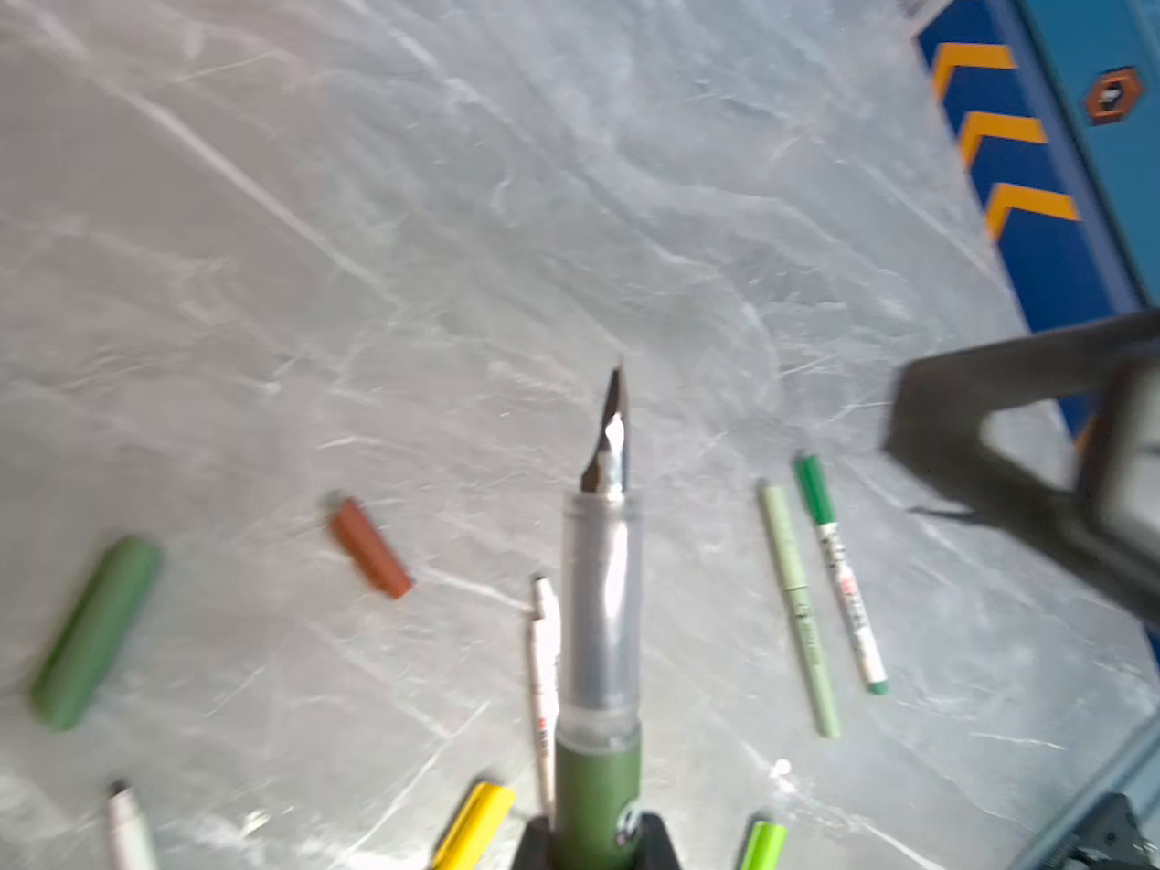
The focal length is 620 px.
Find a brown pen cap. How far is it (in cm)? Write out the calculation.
Pixel: (376, 562)
Endpoints: (338, 508), (401, 596)
Size in the image = √((401 - 338)² + (596 - 508)²) = 108 px
True size ≈ 4.1 cm
Distance = focal length · true size / size in the image = 620 · 4.1 / 108 = 23.5 cm
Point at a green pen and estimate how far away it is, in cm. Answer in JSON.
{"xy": [791, 573], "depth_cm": 35.7}
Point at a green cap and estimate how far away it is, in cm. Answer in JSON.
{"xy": [766, 832], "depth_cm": 30.5}
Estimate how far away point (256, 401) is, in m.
0.247
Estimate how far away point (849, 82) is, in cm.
55.2
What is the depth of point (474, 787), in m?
0.251
